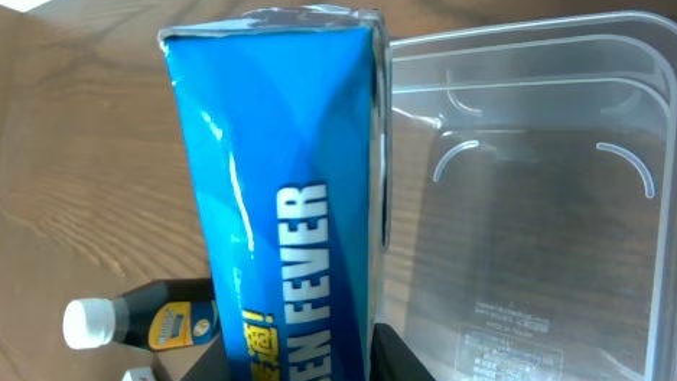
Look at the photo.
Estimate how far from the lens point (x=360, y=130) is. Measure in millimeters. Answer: 61 mm.
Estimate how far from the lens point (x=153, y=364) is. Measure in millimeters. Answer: 416 mm.
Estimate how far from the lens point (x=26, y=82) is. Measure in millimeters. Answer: 719 mm.
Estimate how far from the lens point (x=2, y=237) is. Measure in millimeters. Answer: 715 mm.
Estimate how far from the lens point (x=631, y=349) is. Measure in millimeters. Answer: 203 mm.
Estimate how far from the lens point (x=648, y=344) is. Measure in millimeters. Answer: 200 mm.
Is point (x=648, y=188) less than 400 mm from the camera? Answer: Yes.
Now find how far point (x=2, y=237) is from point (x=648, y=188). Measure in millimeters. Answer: 847 mm.
